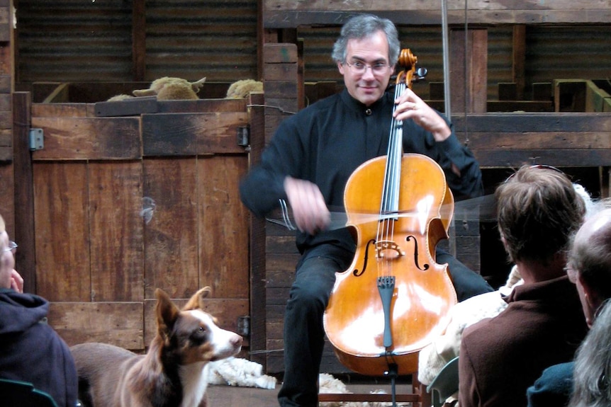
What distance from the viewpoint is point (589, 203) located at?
4224 mm

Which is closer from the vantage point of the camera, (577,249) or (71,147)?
(577,249)

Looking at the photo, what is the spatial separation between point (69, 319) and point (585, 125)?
2.57 m

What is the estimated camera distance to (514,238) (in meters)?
3.90

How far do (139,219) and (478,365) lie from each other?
5.12 metres

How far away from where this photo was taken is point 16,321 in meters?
4.52

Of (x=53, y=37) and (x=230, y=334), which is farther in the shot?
(x=53, y=37)

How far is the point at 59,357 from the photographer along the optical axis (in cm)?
479

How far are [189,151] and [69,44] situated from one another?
12.1 ft

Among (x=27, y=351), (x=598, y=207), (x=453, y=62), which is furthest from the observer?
(x=453, y=62)

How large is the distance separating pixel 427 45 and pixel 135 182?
13.7 ft

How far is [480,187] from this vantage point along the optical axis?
21.3ft

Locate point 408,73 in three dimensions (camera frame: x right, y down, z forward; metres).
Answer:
(0.36, -0.45, 6.48)

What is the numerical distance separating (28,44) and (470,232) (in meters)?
4.48

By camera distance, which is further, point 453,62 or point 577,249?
point 453,62

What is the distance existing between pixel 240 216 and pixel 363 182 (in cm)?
275

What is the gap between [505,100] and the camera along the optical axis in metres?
12.3

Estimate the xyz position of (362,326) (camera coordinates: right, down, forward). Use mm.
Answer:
(171, 370, 5577)

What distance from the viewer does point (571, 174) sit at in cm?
984

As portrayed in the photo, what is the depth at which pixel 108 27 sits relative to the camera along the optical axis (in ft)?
40.3

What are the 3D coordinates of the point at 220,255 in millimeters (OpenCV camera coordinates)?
(-404, 250, 8858)

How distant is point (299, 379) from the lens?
19.1ft

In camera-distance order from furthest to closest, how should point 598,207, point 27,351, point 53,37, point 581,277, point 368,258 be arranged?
point 53,37, point 368,258, point 27,351, point 598,207, point 581,277
